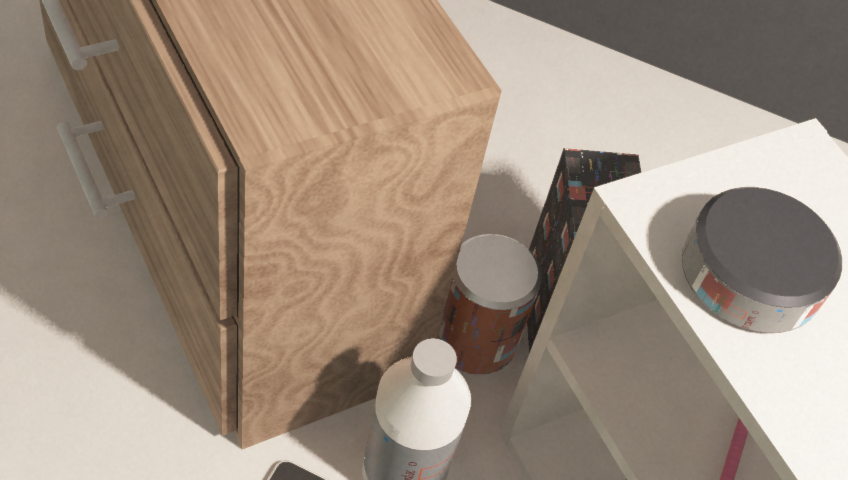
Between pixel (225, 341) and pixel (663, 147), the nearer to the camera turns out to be pixel (225, 341).
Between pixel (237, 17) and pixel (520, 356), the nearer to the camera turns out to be pixel (237, 17).
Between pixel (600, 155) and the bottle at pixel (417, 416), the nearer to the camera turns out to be the bottle at pixel (417, 416).
